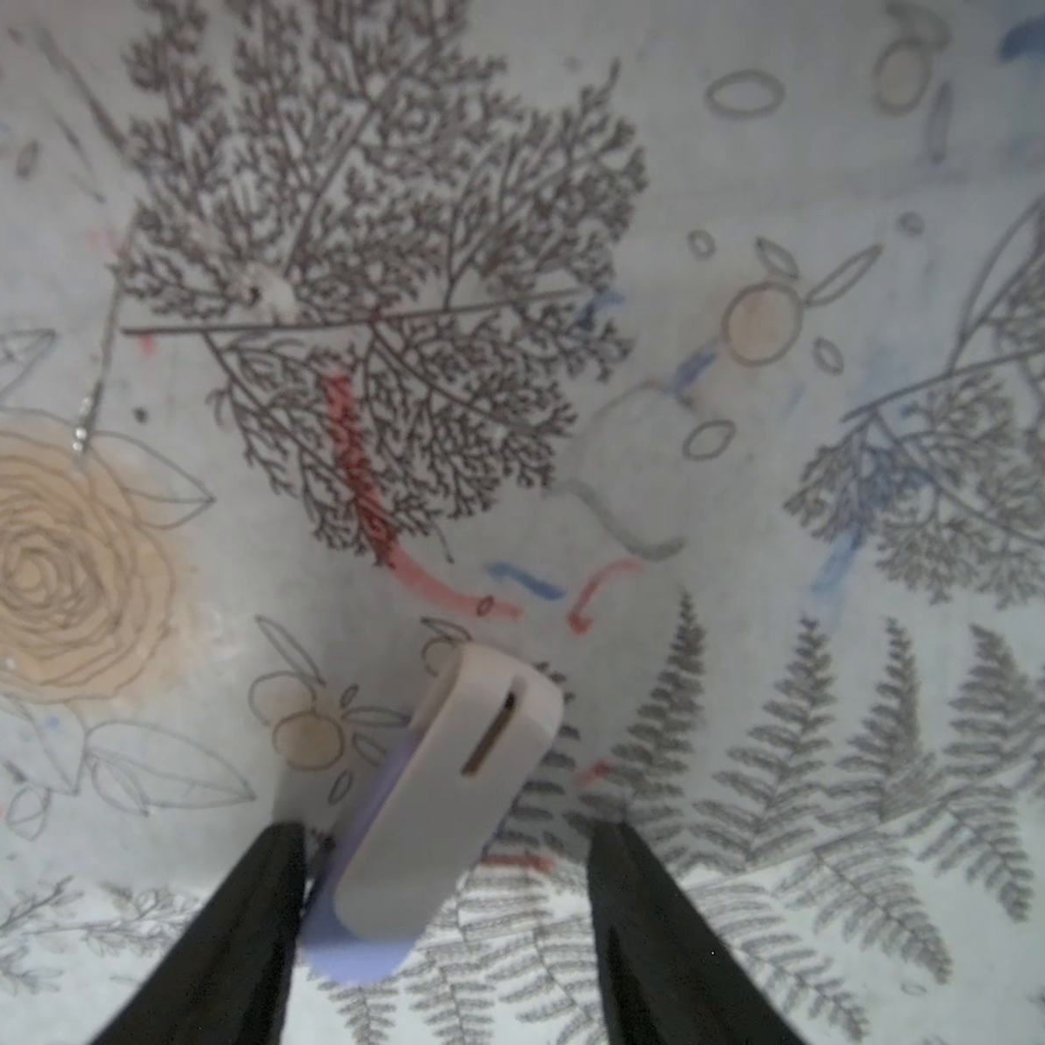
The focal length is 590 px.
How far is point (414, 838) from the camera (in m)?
0.083
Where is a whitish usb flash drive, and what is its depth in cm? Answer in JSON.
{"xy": [468, 752], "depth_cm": 8.1}
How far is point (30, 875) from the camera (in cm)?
9.7
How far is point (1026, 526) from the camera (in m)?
0.079
